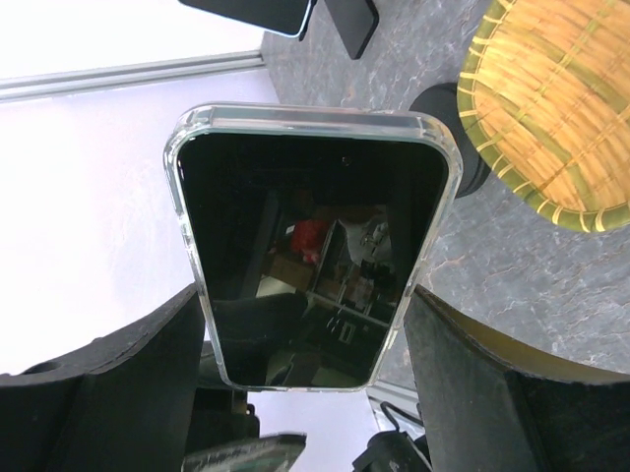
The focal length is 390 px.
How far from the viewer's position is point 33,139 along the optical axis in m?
0.700

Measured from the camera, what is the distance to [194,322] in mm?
121

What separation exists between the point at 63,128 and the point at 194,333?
77.6 centimetres

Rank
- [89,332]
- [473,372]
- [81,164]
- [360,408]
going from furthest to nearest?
[360,408] > [81,164] > [89,332] > [473,372]

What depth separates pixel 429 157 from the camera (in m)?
0.097

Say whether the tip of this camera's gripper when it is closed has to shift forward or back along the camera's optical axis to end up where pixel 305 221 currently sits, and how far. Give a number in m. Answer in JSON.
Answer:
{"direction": "back", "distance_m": 0.036}

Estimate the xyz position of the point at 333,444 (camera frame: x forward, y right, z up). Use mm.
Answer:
(741, 38, -404)

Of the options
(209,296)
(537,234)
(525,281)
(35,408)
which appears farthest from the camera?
(525,281)

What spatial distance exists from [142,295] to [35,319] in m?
0.168

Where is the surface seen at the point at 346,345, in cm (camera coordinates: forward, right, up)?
(16.2, 1.4, -4.6)

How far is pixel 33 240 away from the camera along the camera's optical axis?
0.665m

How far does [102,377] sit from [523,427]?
7.4cm

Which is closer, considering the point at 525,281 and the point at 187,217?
the point at 187,217

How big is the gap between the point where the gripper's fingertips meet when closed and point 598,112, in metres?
0.232

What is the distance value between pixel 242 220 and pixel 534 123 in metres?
0.263

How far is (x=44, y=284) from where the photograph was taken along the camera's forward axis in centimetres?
65.6

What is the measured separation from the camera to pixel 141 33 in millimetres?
690

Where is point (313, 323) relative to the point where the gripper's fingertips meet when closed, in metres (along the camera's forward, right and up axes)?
(0.001, 0.002, -0.013)

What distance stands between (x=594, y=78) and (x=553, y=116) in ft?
0.108

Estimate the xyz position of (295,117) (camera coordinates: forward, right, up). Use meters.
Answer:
(0.092, -0.004, 0.029)

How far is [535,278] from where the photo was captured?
1.095 feet

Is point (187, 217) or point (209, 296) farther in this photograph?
point (209, 296)

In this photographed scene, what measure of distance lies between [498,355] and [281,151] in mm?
67

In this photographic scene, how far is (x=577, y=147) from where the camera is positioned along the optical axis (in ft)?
0.853

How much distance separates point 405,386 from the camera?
0.624 metres

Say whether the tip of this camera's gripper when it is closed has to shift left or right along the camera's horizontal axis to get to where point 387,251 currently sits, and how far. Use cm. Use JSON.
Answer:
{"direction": "right", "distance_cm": 2.5}

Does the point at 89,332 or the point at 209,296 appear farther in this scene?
the point at 89,332
